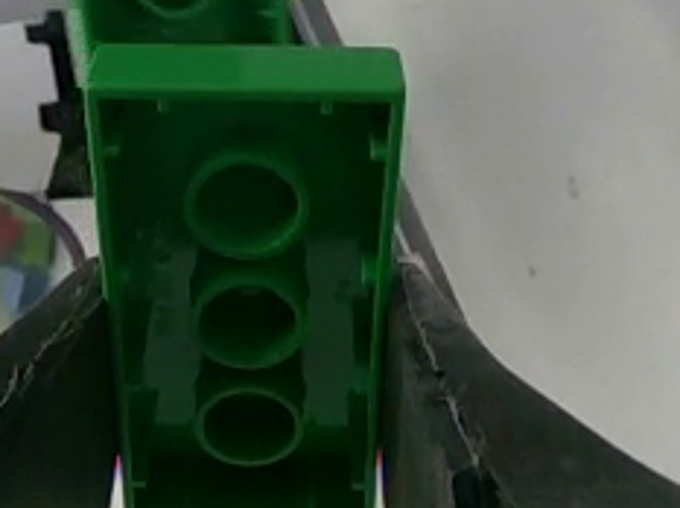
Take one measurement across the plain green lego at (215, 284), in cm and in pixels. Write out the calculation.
True size ≈ 3.1 cm
Edges: (106, 284), (389, 284)
Size in the image = 389 − 106 = 283 px
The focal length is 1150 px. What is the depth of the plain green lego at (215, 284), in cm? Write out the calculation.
Depth = focal length × true size ÷ size in the image = 1150 × 3.1 ÷ 283 = 12.6 cm
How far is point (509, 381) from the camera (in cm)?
9.8
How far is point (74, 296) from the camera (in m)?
0.124
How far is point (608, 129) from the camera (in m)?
0.439
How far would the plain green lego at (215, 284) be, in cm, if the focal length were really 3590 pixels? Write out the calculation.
Depth = focal length × true size ÷ size in the image = 3590 × 3.1 ÷ 283 = 39.3 cm
